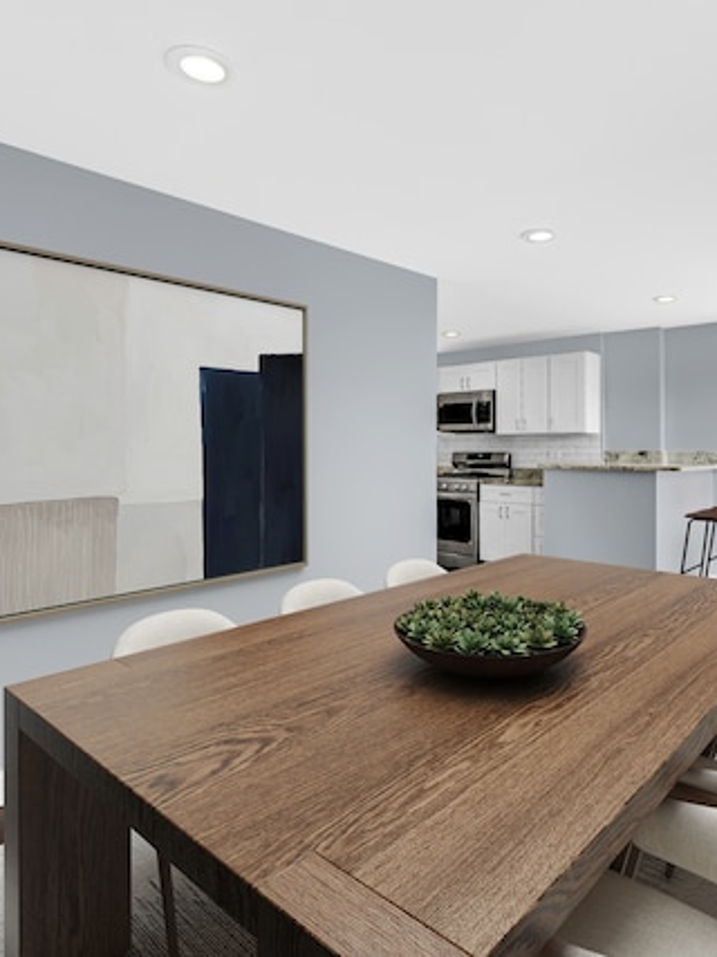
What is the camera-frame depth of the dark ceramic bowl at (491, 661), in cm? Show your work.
Edge pixels: (398, 640), (585, 635)
Real span across the line of sight ~ 37.5 cm
Apparent span = sqrt((585 - 398)**2 + (640 - 635)**2) = 187 px
Focal length ~ 680 px
Depth = focal length * real span / apparent span = 680 * 37.5 / 187 = 136.4 cm
